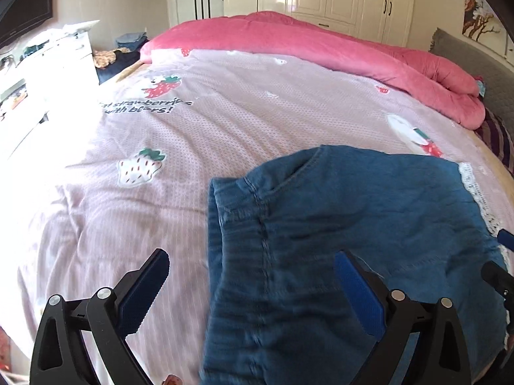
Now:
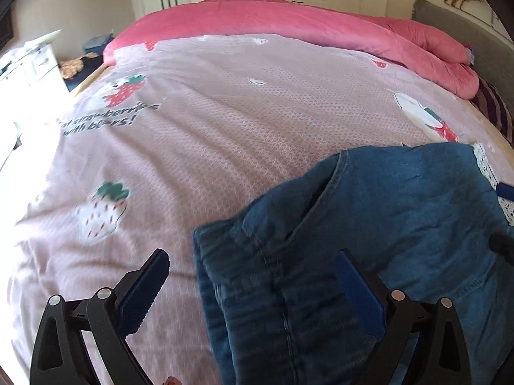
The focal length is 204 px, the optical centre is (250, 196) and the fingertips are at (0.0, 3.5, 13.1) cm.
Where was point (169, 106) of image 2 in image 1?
[200, 104]
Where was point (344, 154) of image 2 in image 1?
[323, 146]
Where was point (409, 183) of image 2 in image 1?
[379, 176]
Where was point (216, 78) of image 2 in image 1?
[240, 88]
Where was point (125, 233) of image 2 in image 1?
[158, 182]
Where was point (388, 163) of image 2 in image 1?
[362, 159]
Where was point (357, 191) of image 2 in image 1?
[330, 172]
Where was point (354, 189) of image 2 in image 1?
[328, 170]
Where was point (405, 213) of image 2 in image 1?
[371, 196]
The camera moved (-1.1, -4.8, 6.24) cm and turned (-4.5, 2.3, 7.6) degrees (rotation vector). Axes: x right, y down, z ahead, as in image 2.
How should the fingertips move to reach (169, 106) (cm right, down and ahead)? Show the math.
Match in image 1: (200, 104)
Lens distortion: too large to triangulate
Depth ≈ 23.7 cm
Right of the camera ≈ -10.8 cm
Down from the camera ≈ -11.9 cm
From the fingertips = (right, down, depth) − fingertips = (-10.8, -11.9, 23.7) − (0.0, 3.5, 13.1) = (-10.8, -15.4, 10.6) cm
Would closing now pinch that exact spot? no
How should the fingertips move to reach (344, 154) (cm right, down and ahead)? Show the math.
Match in image 1: (323, 146)
Lens distortion: small
With the camera's turn undone = (323, 146) rotated by (4.5, -2.3, -7.6) degrees = (307, 121)
Disparity in x = 307 − 344 = -37 px
Pixels from centre = 307 − 250 = 57 px
Depth = (focal length × move right − pixels from centre × move ahead) / disparity = (204 × (-1.1) − 57 × 6.24) / (-37) = (-224.4 − 355.68) / (-37) = -580.08 / (-37) = 15.7 cm
Right of the camera ≈ 8.0 cm
Down from the camera ≈ -3.6 cm
From the fingertips = (right, down, depth) − fingertips = (8.0, -3.6, 15.7) − (0.0, 3.5, 13.1) = (8.0, -7.1, 2.6) cm
Would closing now pinch that exact spot? no
